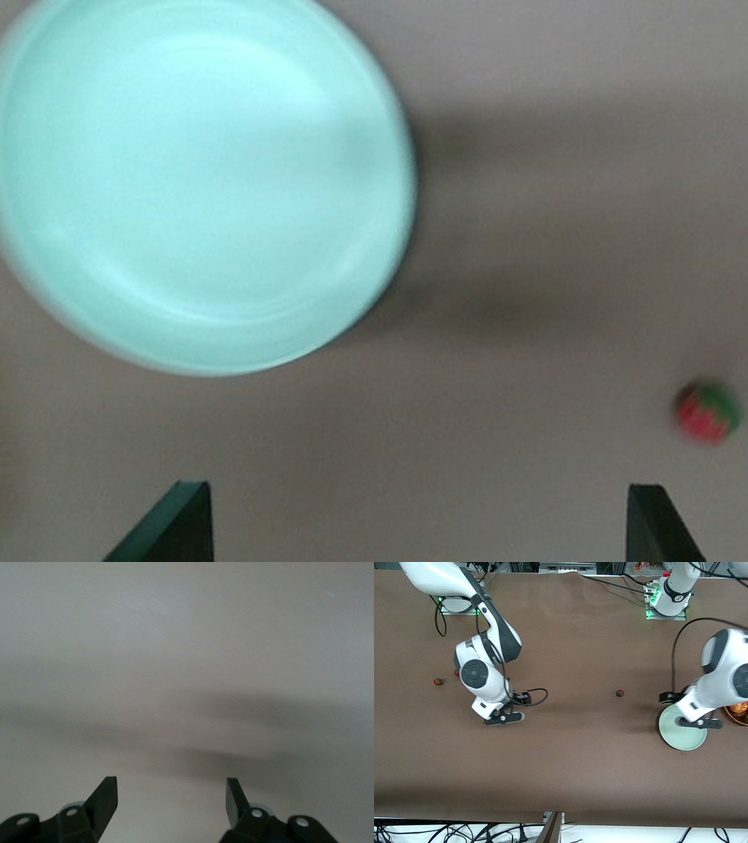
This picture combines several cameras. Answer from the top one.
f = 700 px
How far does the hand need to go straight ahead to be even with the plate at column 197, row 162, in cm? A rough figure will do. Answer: About 19cm along the axis.
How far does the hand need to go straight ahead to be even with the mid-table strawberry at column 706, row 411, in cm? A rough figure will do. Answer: About 21cm along the axis.
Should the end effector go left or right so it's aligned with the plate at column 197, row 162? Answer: My answer: left.
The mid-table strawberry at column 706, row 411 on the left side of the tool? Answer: no
